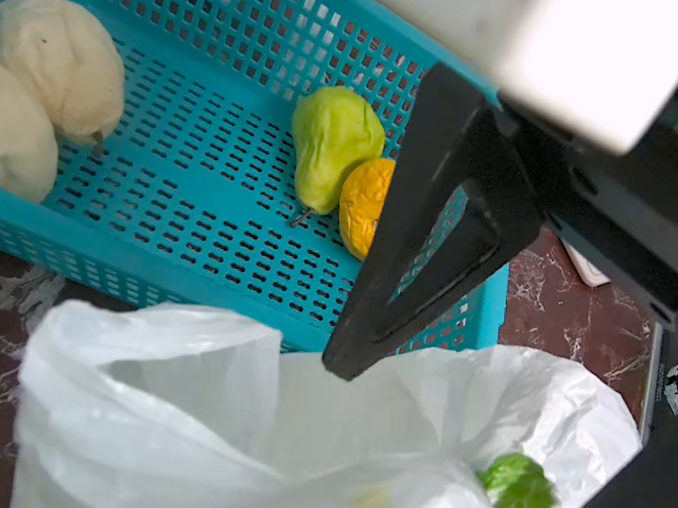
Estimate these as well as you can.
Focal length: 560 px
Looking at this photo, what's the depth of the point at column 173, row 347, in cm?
12.8 cm.
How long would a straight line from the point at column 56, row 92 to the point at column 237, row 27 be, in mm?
152 mm.
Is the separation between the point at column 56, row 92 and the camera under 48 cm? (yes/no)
Yes.
